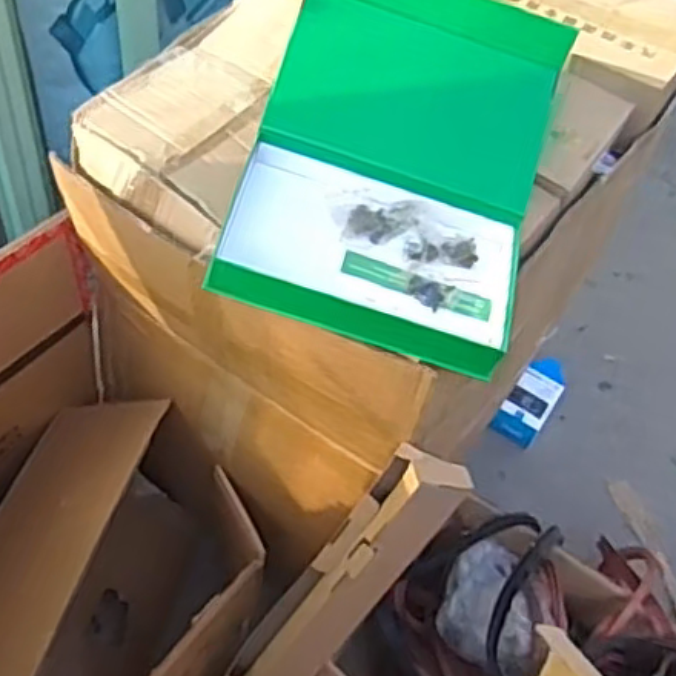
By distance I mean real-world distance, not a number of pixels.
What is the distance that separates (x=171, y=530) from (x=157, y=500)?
6.0 centimetres

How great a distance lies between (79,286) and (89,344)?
151 millimetres

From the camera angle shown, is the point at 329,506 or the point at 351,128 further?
the point at 329,506

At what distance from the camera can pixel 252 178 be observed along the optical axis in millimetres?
883

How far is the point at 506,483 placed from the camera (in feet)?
5.147

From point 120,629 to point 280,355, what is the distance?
1.993ft

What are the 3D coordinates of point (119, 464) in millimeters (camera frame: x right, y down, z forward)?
(-282, 161, 1138)

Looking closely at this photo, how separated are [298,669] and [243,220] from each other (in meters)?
0.561

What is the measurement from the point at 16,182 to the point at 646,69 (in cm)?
93.0

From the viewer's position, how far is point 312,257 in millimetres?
870

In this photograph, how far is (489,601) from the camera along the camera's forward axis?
1209 mm

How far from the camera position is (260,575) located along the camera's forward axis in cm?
115.2

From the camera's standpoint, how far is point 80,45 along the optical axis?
138.6 cm

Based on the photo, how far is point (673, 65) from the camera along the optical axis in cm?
112.1

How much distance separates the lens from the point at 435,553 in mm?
1298

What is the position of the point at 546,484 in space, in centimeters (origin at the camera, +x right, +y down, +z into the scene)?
(36.6, 25.7, 159.4)

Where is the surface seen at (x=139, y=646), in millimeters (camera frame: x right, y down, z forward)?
(-298, 458, 1339)

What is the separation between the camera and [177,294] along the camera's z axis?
3.288 feet

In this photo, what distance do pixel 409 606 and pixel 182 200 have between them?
2.382ft
